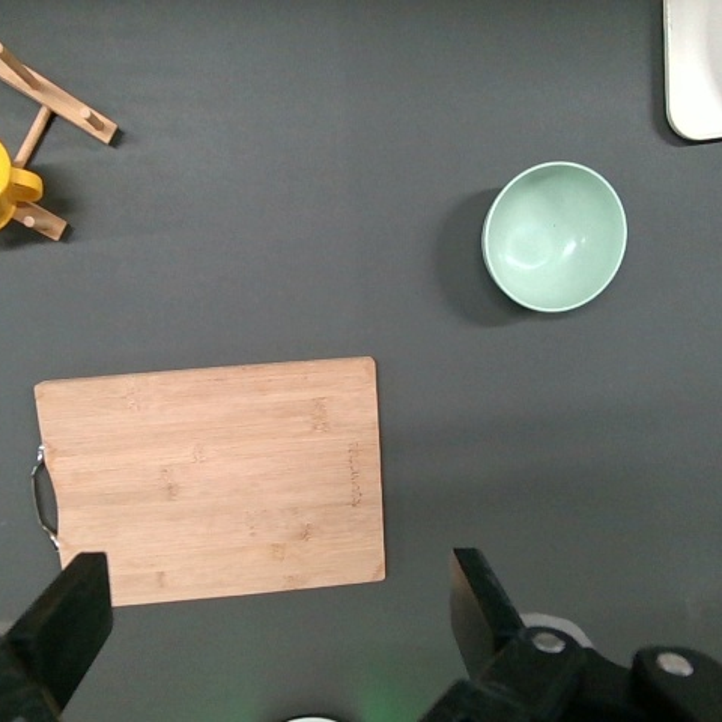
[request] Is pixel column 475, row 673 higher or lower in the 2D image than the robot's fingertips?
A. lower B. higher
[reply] A
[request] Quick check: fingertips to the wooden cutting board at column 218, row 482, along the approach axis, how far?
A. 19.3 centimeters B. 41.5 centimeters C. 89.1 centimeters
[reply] B
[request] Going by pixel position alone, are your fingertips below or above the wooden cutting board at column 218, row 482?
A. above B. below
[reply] B
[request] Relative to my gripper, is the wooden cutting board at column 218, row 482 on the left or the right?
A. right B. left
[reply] B
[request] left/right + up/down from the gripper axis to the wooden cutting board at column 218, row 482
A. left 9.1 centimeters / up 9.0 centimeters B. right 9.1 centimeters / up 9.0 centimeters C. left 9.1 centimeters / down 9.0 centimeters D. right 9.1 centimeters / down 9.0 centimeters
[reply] C
